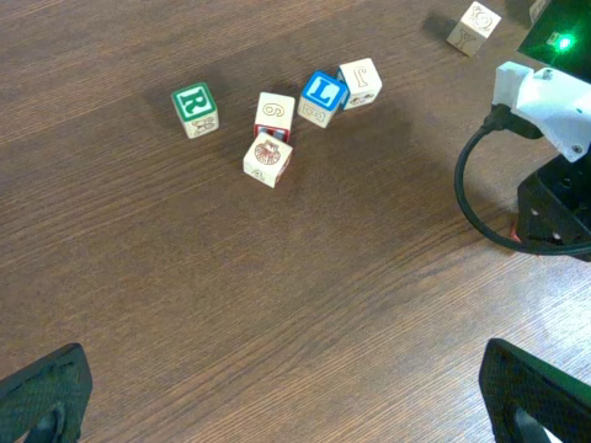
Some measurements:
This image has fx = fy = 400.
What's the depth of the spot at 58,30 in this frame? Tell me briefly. Roughly 364 millimetres from the viewpoint.
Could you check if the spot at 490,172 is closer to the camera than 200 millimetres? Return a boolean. false
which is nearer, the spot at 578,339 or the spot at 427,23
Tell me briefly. The spot at 578,339 is closest.
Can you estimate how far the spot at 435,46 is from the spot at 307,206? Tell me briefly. Looks like 217 millimetres.
